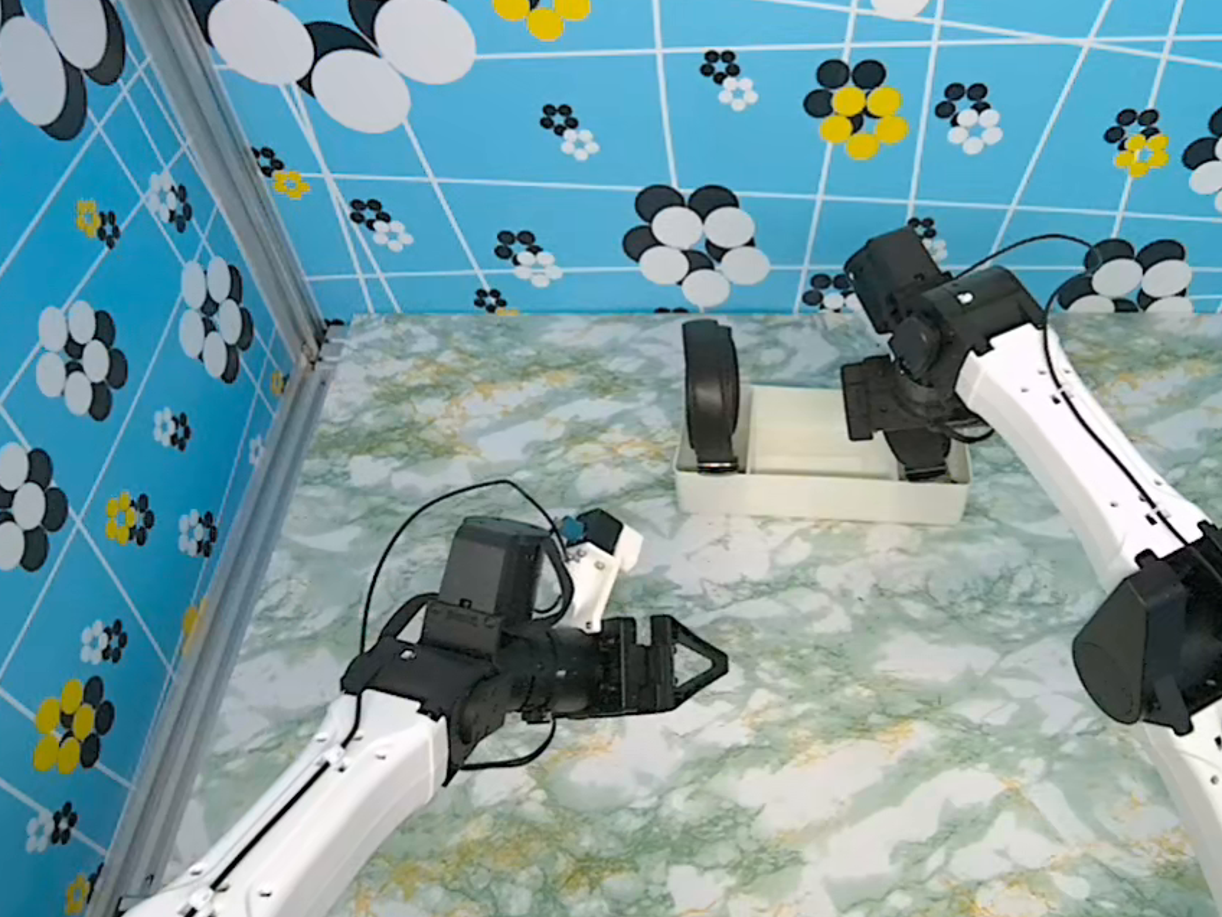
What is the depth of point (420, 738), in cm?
56.6
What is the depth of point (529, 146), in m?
1.083
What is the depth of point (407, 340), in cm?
123.0
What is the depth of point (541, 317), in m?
1.256
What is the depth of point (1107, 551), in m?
0.644
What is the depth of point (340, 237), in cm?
116.7
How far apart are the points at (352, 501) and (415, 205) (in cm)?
32.1
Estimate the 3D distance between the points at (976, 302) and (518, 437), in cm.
59.0
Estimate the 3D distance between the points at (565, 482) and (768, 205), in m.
0.368
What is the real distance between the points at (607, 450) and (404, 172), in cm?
35.6
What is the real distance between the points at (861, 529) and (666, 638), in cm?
37.7
